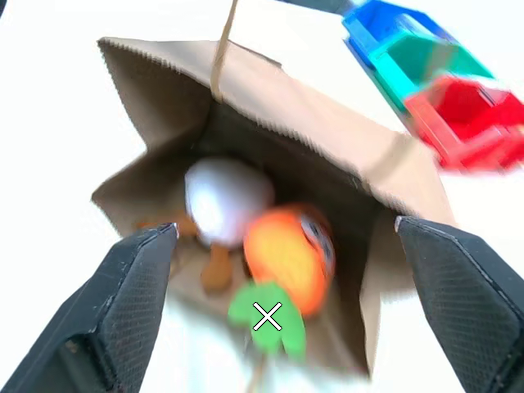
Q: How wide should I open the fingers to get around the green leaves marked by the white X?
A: about 28 mm
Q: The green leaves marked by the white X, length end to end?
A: about 47 mm
